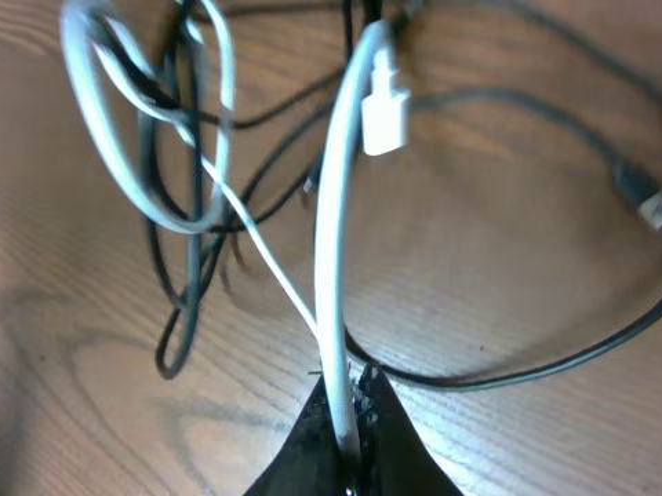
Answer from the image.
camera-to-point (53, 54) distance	0.394 meters
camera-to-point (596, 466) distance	0.200 meters
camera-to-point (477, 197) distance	0.234 meters
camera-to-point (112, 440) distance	0.318 meters
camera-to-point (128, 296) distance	0.326 meters
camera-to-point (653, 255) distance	0.199 meters
